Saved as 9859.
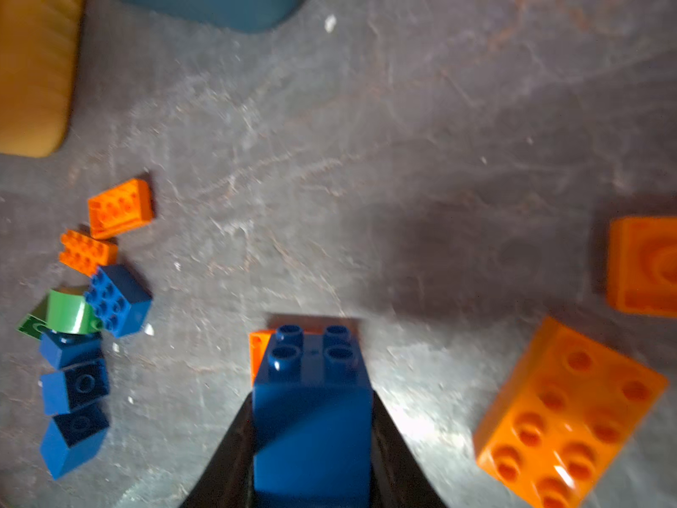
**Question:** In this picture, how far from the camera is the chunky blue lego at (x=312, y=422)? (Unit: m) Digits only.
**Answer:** 0.08

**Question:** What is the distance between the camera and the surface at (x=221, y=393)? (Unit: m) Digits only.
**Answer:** 0.19

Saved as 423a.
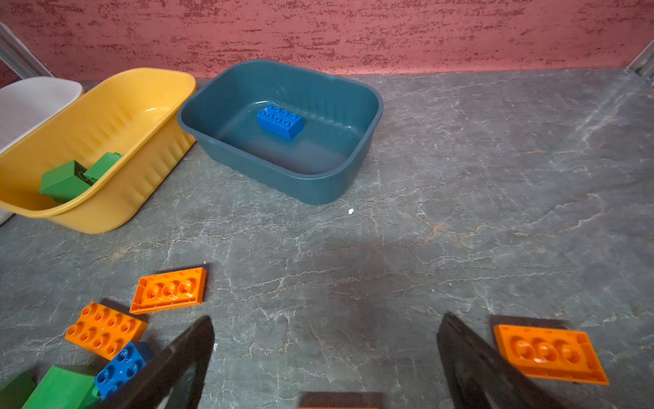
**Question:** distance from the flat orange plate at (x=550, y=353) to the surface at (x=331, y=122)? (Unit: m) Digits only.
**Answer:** 0.33

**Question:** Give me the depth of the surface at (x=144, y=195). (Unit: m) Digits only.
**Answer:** 0.29

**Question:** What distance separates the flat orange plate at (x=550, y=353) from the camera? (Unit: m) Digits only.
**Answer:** 0.18

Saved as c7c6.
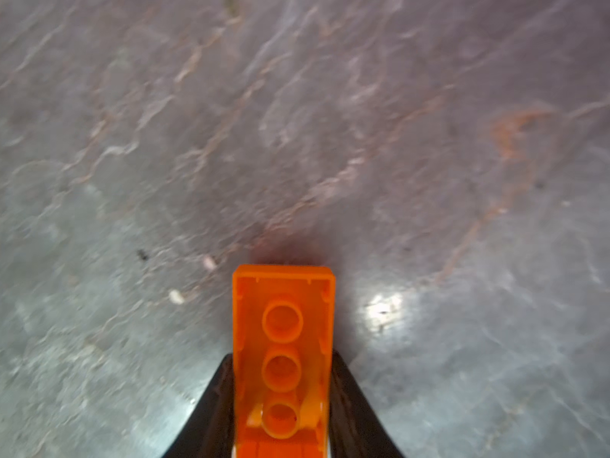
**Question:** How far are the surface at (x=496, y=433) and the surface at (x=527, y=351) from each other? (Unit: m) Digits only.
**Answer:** 0.03

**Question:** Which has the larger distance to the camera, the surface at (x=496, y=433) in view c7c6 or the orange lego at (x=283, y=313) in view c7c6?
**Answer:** surface at (x=496, y=433) in view c7c6

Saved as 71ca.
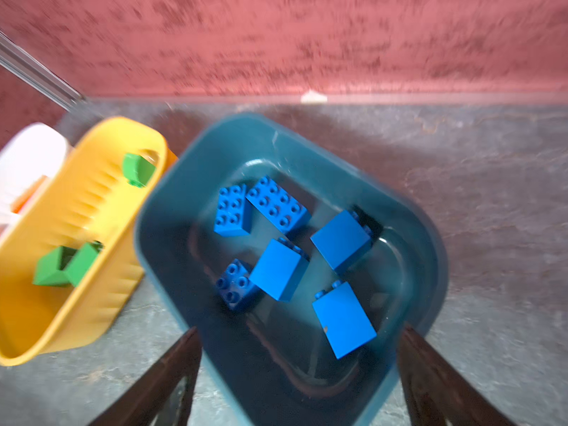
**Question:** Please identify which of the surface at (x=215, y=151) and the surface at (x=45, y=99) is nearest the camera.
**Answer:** surface at (x=215, y=151)

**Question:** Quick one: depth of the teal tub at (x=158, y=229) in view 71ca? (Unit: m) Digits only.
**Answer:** 0.25

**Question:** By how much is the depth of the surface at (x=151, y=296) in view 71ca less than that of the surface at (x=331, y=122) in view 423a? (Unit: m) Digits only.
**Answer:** 0.07

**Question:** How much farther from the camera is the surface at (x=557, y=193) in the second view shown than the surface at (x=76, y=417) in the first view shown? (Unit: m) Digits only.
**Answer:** 0.04

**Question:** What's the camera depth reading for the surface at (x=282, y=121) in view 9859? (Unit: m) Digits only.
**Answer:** 0.17

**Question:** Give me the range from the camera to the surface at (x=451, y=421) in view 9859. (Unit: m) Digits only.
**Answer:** 0.15

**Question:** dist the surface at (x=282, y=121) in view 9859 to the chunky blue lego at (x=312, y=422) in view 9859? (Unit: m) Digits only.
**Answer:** 0.16

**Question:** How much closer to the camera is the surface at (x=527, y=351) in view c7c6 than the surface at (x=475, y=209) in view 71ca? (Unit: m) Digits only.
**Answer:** 0.09

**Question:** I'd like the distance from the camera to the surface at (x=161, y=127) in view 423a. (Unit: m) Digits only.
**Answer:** 0.29

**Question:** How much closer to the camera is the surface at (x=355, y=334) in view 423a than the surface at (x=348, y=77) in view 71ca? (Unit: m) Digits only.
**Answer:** 0.08

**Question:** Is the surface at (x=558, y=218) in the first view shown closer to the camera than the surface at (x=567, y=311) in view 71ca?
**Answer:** yes

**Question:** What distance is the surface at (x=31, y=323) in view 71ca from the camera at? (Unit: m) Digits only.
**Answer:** 0.28

